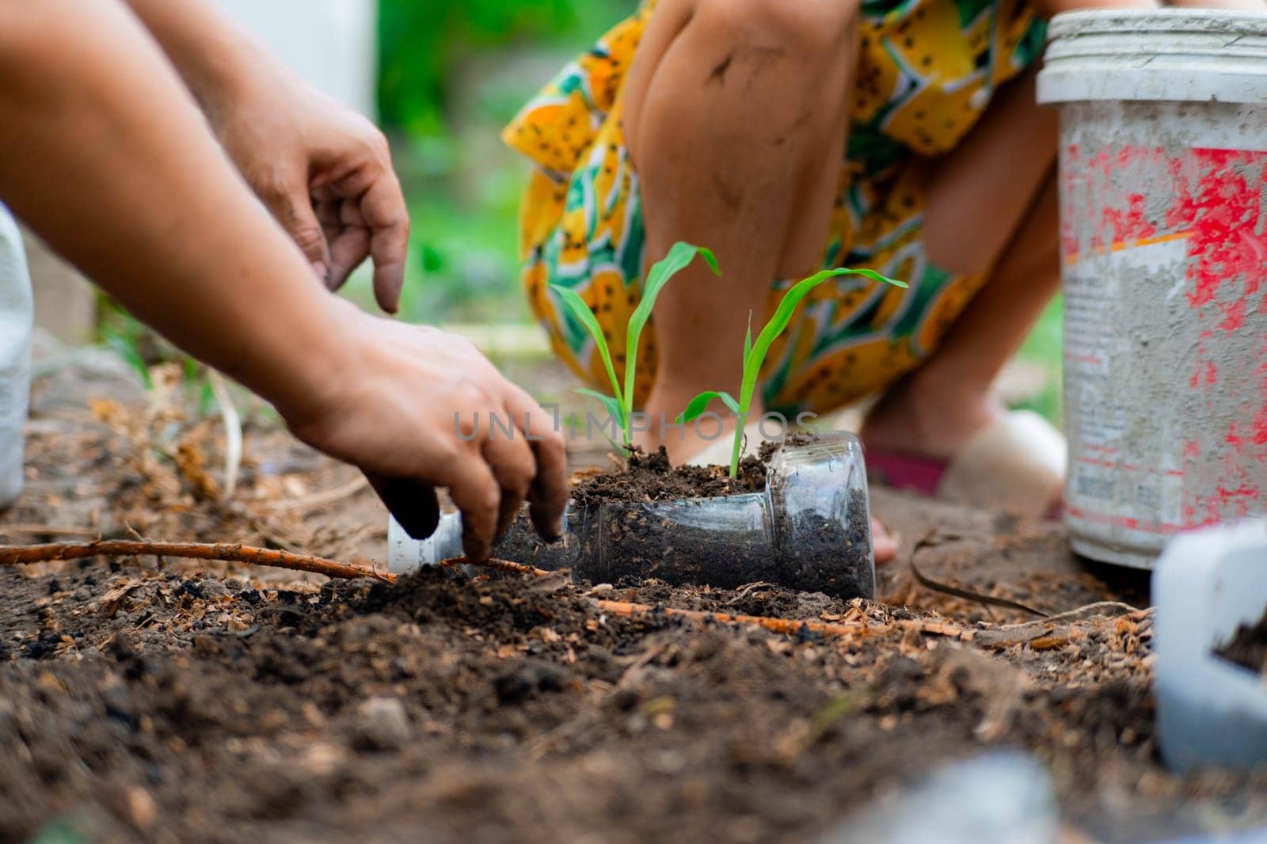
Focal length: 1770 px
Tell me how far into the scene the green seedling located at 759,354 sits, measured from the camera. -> The camera is 0.871 meters from the green seedling located at 759,354.
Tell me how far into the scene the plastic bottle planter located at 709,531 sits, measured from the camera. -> The camera is 0.837 meters from the plastic bottle planter located at 709,531.
